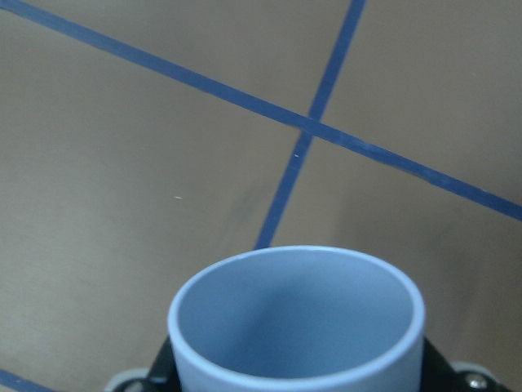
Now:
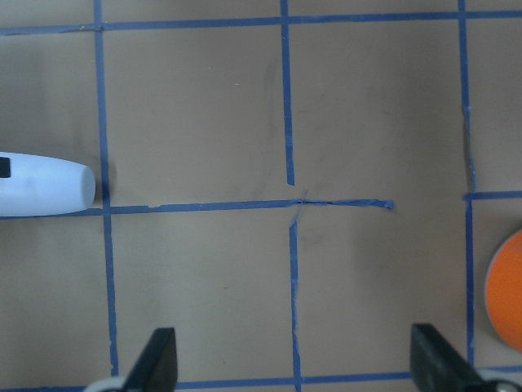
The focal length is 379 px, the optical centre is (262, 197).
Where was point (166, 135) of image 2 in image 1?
[12, 230]
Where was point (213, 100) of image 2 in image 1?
[122, 206]
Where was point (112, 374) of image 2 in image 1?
out of view
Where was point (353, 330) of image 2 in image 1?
out of view
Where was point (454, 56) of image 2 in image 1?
out of view
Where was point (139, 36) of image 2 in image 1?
[46, 39]
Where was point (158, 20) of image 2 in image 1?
[92, 28]
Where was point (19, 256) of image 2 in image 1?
out of view
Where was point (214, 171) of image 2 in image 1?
[65, 333]
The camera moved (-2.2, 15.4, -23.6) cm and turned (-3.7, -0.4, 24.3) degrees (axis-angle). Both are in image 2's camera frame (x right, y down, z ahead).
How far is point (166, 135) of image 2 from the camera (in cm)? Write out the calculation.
In image 1: (12, 230)
Lens distortion: small
Corrected for the turn = (12, 230) rotated by (3.7, 0.4, -24.3) degrees = (49, 304)
Parallax in y = 304 − 135 = 169 px
Pixels from centre = 304 − 197 = 107 px
Depth = (focal length × move down − pixels from centre × move ahead) / parallax = (379 × 15.4 − 107 × (-23.6)) / 169 = (5836.6 − (-2525.2)) / 169 = 8361.8 / 169 = 49.5 cm
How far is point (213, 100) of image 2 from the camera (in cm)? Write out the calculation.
In image 1: (122, 206)
Lens distortion: small
Corrected for the turn = (122, 206) rotated by (3.7, 0.4, -24.3) degrees = (136, 238)
Parallax in y = 238 − 100 = 138 px
Pixels from centre = 238 − 197 = 41 px
Depth = (focal length × move down − pixels from centre × move ahead) / parallax = (379 × 15.4 − 41 × (-23.6)) / 138 = (5836.6 − (-967.6)) / 138 = 6804.2 / 138 = 49.3 cm
